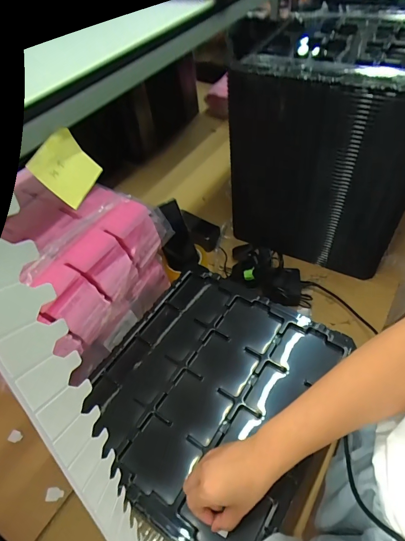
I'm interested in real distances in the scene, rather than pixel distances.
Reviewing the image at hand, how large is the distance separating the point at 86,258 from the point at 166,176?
0.930 m

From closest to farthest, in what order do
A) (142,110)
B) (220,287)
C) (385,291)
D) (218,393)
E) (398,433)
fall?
(398,433), (218,393), (220,287), (385,291), (142,110)

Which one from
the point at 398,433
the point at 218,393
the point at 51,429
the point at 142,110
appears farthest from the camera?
the point at 142,110

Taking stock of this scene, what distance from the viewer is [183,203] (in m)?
1.514

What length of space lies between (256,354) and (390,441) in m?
0.235

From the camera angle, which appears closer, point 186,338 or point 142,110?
point 186,338

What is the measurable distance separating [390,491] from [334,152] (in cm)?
59.3

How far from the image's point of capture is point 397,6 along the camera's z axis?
0.726 metres

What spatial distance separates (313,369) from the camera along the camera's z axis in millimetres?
541

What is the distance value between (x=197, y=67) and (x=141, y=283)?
4.311ft

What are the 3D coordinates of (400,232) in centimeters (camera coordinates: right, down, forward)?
(46.6, -8.9, 81.0)

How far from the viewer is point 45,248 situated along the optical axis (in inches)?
21.82

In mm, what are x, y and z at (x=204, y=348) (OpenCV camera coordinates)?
(3, 131, 580)

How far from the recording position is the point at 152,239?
2.162ft

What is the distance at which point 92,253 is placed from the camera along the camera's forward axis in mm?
551

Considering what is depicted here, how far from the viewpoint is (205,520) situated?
1.386 feet

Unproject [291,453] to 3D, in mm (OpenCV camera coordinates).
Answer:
(97, 199, 376)

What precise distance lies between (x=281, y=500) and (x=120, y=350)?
325mm

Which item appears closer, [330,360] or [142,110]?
[330,360]

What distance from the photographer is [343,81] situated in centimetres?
52.9

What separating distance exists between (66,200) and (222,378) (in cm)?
35.7

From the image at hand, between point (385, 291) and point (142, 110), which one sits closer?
point (385, 291)

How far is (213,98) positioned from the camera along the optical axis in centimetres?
147.9
